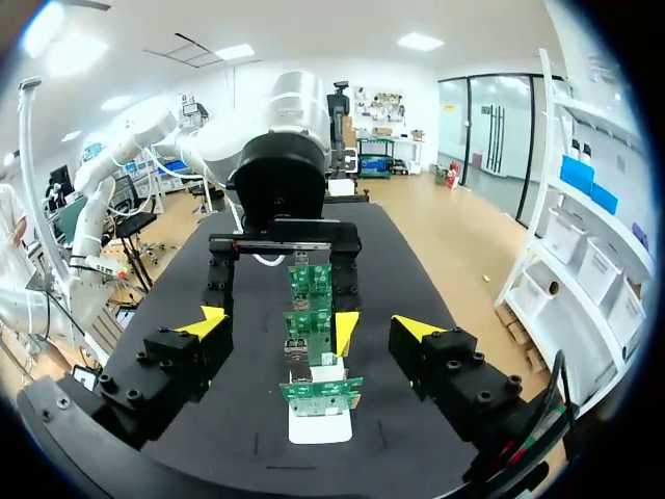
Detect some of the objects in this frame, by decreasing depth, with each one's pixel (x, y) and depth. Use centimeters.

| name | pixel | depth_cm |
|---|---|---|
| blue bin | [378, 164] | 358.5 |
| cardboard box | [349, 135] | 301.4 |
| black office chair | [216, 195] | 231.7 |
| green circuit board | [311, 285] | 28.4 |
| green circuit board | [314, 327] | 22.0 |
| green circuit board | [328, 398] | 16.2 |

